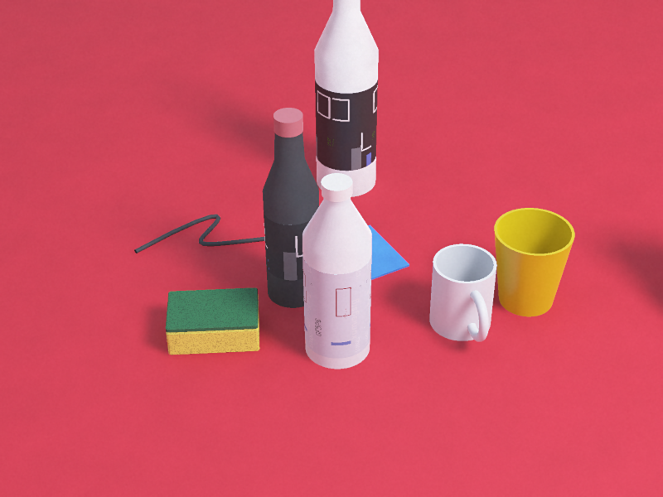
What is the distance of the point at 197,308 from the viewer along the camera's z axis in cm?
121.6

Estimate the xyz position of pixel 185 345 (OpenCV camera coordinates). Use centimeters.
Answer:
(-15.4, 10.2, 120.5)

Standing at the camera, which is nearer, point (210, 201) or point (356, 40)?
point (356, 40)

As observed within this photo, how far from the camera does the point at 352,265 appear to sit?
43.95 inches

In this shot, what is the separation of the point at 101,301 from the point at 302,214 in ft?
0.86

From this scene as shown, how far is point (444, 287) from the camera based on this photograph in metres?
1.20

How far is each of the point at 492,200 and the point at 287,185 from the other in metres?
0.35

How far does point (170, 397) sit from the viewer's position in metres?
1.17

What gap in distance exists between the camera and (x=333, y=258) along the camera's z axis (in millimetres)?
1107

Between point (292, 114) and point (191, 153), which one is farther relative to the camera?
point (191, 153)

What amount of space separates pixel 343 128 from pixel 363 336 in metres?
0.31

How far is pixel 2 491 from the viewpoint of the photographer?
3.505 ft

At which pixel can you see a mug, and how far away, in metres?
(460, 299), 1.194 metres

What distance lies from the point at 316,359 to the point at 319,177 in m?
0.33

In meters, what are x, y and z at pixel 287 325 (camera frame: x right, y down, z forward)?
(-0.048, 0.084, 1.252)

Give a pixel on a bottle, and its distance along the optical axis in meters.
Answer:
[287,209], 1.192 meters

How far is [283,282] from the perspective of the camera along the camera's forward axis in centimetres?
125.4

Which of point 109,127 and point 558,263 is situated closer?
point 558,263

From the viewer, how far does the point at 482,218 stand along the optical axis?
140.6 centimetres
